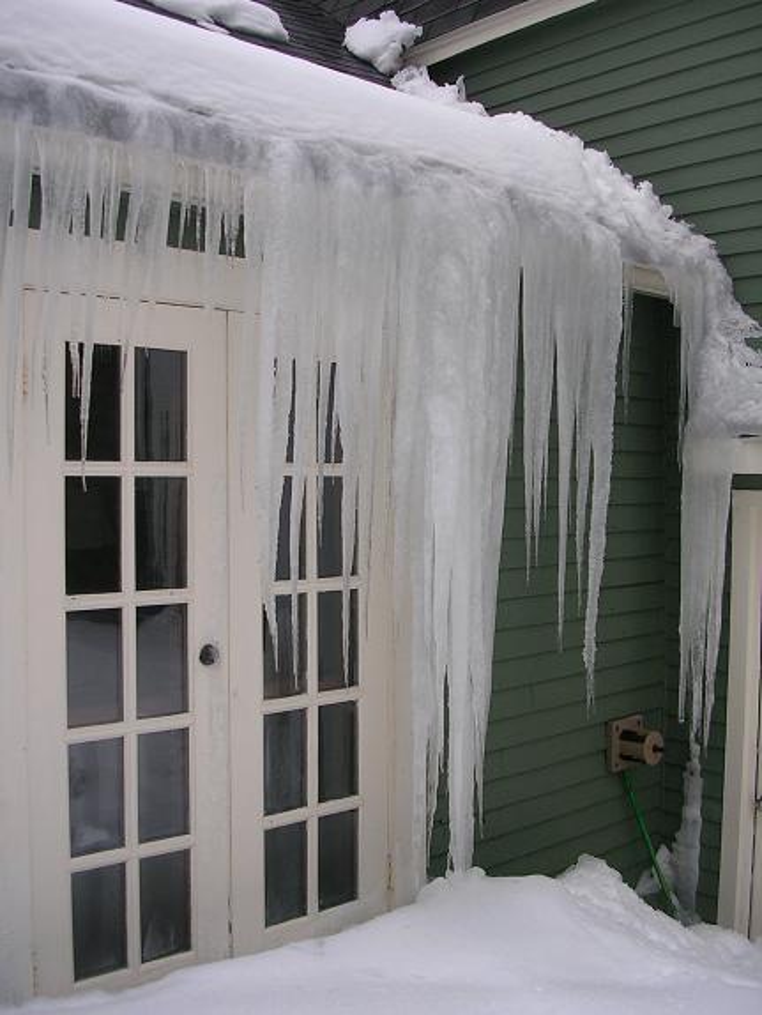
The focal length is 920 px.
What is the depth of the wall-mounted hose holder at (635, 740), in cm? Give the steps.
Edge pixels: (631, 715), (631, 769)
Physical size ≈ 23.1 cm
Apparent size = 769 − 715 = 54 px
Distance = focal length × physical size / apparent size = 920 × 23.1 / 54 = 393.6 cm
